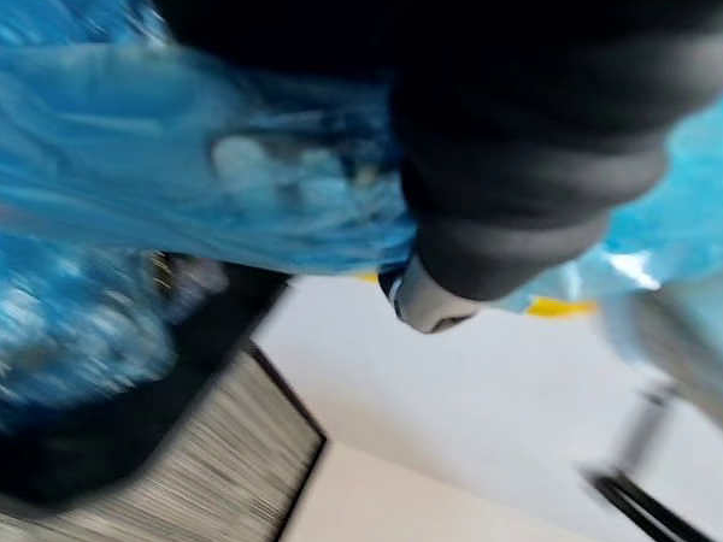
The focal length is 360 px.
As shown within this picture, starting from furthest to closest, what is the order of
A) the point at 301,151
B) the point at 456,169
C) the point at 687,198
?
the point at 687,198
the point at 301,151
the point at 456,169

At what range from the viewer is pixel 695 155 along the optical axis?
0.09m

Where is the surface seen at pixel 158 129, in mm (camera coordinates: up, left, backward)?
(30, 43, -81)

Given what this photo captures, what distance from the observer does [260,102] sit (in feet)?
0.24

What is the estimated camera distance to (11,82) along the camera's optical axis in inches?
3.22

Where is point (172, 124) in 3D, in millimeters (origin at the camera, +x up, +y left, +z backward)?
(30, 39, -79)

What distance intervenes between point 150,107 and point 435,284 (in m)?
0.07

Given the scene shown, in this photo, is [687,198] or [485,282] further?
[687,198]

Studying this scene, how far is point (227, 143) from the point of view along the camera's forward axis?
0.261 feet

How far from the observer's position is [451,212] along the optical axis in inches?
2.40

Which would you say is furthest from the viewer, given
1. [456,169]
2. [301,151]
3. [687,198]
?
[687,198]

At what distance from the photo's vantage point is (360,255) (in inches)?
4.00

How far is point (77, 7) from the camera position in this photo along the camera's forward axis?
16.9cm

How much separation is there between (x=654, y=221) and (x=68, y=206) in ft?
0.58

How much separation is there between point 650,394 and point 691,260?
385 mm

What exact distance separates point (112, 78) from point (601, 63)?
0.09 m

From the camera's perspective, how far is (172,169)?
87mm

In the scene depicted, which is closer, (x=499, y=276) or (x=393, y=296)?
(x=499, y=276)

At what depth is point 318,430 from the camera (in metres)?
1.06

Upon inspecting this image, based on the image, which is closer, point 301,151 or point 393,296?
point 301,151

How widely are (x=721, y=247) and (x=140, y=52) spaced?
0.616ft

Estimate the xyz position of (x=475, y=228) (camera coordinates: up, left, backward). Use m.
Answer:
(0.007, -0.019, -0.061)
